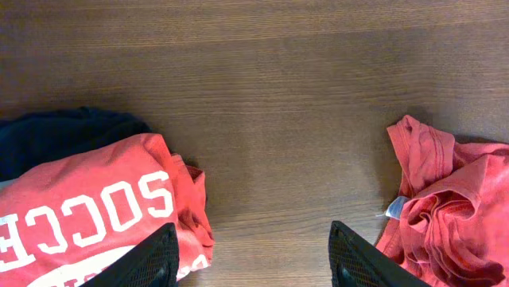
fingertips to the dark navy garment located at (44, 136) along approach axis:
229 millimetres
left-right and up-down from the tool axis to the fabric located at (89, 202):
158 millimetres left / 85 millimetres down
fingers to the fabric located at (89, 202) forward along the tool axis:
123 millimetres
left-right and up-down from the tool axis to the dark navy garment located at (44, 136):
272 millimetres left / 65 millimetres down
